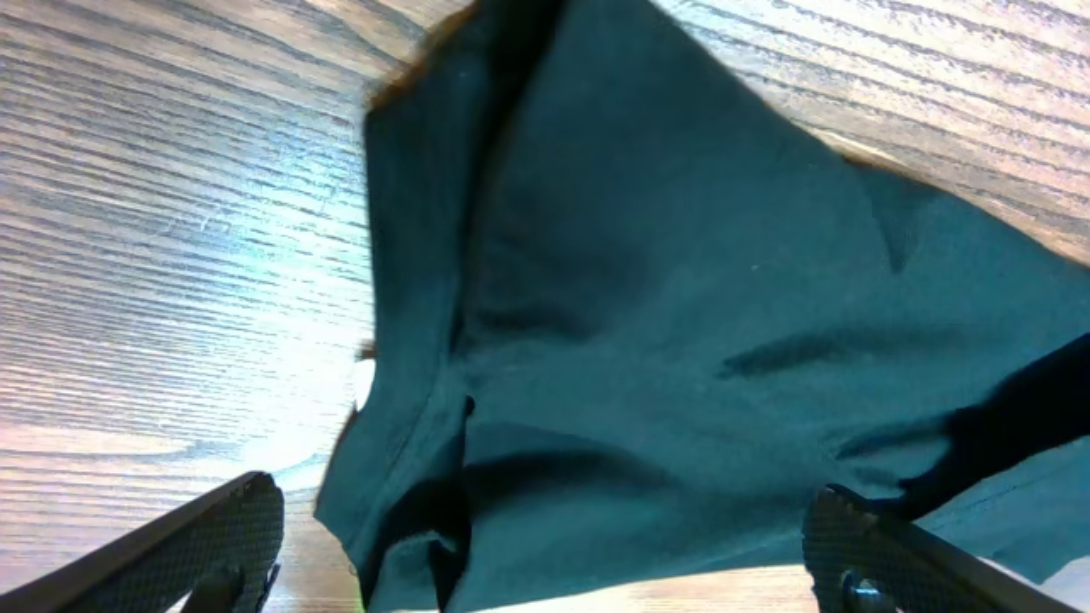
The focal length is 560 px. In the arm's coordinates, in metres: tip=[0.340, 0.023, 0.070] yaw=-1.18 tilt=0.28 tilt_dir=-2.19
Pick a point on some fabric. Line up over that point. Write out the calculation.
Fabric: pixel (705, 317)
Going straight down, the gripper lands at: (504, 264)
Gap right in the picture ≈ 0.060 m
Gap up in the picture ≈ -0.020 m
Picture right, in the arm's axes = (cos(yaw), sin(yaw)) = (cos(-1.18), sin(-1.18)) = (0.381, -0.925)
Picture up, in the arm's axes = (-sin(yaw), cos(yaw)) = (0.925, 0.381)
Move = gap right × picture right + gap up × picture up = 0.060 × (0.381, -0.925) + (-0.020) × (0.925, 0.381) = (0.004, -0.063) m
Goal = tip + move = (0.340, 0.023) + (0.004, -0.063) = (0.344, -0.040) m
Distance to move = √(0.004² + (-0.063)²) = 0.063 m
Lined up before the move (within 0.02 m)? 0.063 ≥ 0.02, so no
